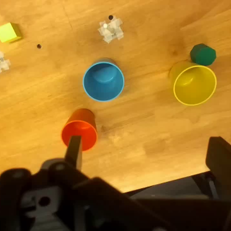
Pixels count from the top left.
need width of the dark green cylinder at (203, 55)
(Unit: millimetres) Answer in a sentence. The width across the dark green cylinder at (203, 55) works out to 51 millimetres.
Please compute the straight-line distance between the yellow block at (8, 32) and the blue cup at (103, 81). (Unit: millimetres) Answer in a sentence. The direct distance between the yellow block at (8, 32) and the blue cup at (103, 81) works out to 215 millimetres.
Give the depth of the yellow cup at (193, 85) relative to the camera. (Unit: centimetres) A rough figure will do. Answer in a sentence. Relative to the camera, the yellow cup at (193, 85) sits at a depth of 50 centimetres.
